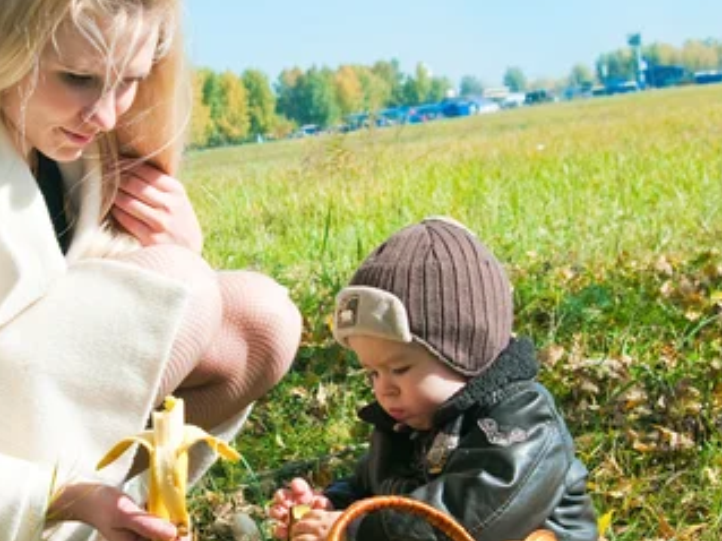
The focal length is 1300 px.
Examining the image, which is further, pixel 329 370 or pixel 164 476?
pixel 329 370

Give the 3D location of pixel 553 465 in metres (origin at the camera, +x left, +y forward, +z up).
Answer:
(-0.37, 2.52, -0.37)

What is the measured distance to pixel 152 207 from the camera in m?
3.10

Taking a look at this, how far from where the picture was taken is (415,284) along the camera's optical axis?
2600 mm

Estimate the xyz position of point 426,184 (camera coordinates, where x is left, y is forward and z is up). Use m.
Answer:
(-0.40, 8.12, 0.53)

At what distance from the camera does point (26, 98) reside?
8.57 ft

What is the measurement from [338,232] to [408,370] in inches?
141

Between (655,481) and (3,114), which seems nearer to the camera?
(3,114)

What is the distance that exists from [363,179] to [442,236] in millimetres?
5900

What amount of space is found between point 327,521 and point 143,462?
594mm

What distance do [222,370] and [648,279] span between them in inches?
90.2

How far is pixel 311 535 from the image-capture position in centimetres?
242

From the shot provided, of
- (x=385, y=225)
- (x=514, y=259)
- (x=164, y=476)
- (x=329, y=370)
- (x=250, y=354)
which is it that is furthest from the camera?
(x=385, y=225)

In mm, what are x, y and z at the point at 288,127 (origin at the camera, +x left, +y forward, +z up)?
(654, 11766, 1281)

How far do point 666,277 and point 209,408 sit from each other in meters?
2.32

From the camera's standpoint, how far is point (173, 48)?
114 inches

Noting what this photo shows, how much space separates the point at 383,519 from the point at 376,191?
221 inches

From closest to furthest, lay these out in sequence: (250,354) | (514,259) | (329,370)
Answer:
(250,354) < (329,370) < (514,259)

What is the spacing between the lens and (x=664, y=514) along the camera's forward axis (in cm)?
343

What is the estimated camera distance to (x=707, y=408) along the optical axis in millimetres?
3853

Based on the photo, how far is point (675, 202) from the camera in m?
6.84

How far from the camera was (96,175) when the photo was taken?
9.85 feet

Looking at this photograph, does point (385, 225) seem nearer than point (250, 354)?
No
